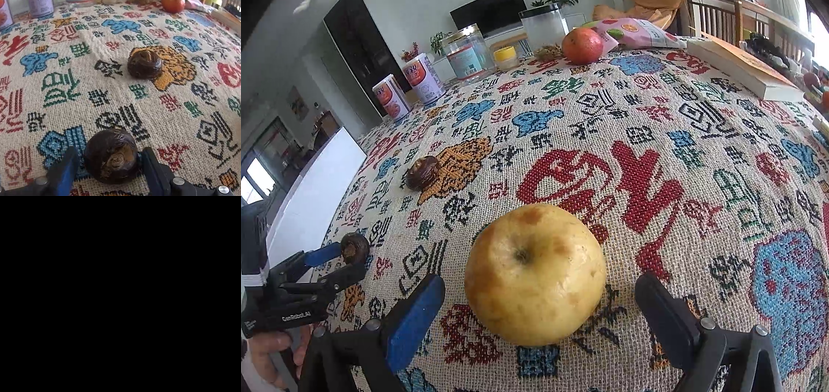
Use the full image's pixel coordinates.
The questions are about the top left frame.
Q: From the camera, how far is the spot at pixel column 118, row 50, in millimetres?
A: 223 millimetres
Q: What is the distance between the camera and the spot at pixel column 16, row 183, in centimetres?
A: 9.5 centimetres
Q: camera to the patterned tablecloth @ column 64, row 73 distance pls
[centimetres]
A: 18.4 centimetres
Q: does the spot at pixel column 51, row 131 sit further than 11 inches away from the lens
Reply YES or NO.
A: NO
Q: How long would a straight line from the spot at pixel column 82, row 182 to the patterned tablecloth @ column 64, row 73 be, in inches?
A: 5.1 inches
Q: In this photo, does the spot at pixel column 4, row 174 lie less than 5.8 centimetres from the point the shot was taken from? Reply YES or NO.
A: NO
